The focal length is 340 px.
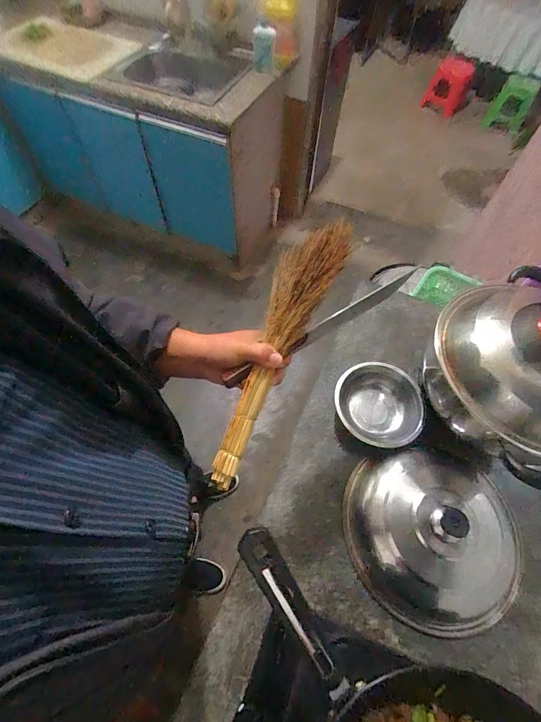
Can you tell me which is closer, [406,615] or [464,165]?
[406,615]

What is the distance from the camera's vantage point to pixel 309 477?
25.81 inches

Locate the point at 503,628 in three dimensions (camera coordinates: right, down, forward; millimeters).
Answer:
(375, 431, 540)

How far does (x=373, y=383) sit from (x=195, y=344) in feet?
1.495

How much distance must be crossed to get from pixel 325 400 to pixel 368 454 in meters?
0.139

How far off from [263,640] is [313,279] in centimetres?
55.5

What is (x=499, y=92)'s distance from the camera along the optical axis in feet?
6.525

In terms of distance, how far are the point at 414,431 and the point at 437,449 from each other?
0.166 ft

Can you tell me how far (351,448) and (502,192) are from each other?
156.2 centimetres

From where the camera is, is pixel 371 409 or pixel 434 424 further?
pixel 371 409

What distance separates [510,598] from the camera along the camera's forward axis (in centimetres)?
53.2

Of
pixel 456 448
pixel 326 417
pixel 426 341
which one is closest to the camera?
pixel 456 448

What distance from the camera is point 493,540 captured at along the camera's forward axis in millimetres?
553

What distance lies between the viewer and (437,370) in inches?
26.51

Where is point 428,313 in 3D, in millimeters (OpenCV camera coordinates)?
(401, -120, 848)

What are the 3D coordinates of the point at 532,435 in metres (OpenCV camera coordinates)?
(0.394, 0.112, 0.504)

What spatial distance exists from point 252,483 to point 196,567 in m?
0.334

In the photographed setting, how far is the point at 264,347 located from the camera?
1.292ft

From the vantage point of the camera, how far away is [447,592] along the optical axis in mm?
534

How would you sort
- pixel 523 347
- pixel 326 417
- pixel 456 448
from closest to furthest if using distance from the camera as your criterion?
pixel 523 347 → pixel 456 448 → pixel 326 417

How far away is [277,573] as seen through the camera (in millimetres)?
358

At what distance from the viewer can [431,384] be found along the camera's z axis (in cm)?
66.1

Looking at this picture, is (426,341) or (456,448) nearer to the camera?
(456,448)
